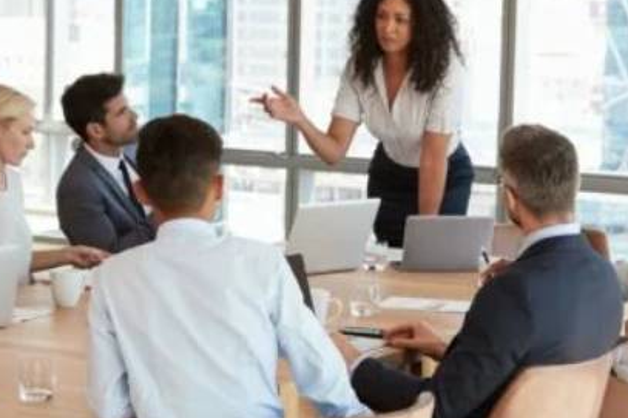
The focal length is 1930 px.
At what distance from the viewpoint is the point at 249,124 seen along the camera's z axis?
10.1 m

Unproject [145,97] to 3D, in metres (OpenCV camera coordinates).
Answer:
(-0.89, -0.59, 10.28)

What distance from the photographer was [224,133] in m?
10.2

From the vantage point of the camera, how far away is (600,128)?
918 centimetres

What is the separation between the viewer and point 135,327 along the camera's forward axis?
3.76m

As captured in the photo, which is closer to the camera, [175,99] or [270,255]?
[270,255]

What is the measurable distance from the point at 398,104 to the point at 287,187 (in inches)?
135

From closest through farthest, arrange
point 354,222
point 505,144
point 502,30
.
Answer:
1. point 505,144
2. point 354,222
3. point 502,30

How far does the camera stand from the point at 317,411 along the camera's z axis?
431cm

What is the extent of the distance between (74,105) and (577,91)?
375cm

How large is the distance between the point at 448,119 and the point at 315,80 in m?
3.35

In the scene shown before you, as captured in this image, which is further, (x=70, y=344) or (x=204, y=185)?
(x=70, y=344)

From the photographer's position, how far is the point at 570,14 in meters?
9.20

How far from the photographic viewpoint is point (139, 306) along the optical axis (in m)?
3.76

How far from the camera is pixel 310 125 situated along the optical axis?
6.60 metres

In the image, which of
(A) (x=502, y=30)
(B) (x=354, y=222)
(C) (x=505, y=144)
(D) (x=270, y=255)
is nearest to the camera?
(D) (x=270, y=255)

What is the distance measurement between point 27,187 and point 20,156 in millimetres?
5423

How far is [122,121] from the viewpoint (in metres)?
6.12

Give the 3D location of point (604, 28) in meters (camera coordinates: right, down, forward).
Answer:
(1.37, -0.85, 9.13)

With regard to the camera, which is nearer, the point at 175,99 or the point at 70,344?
the point at 70,344

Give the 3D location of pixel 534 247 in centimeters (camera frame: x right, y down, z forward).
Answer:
(50, 9, 436)

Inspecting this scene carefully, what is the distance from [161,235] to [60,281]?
55.2 inches

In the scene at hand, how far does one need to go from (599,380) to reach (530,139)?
0.57 metres
